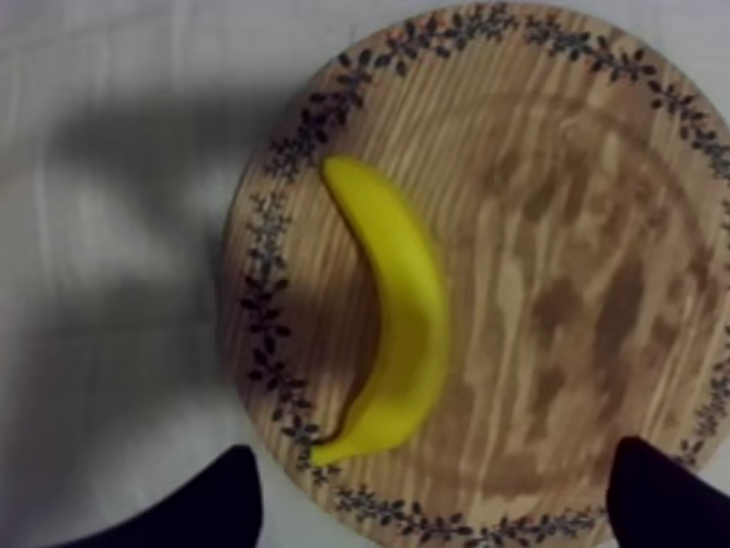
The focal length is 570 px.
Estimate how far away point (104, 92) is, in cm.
27.8
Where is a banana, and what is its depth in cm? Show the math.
Pixel: (398, 397)
Edge pixels: (379, 450), (388, 180)
Apparent size = sqrt((388 - 379)^2 + (450 - 180)^2) = 270 px
True size ≈ 15.2 cm
Depth = focal length * true size / apparent size = 570 * 15.2 / 270 = 32.1 cm
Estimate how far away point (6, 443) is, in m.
0.29
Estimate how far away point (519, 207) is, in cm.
33.0
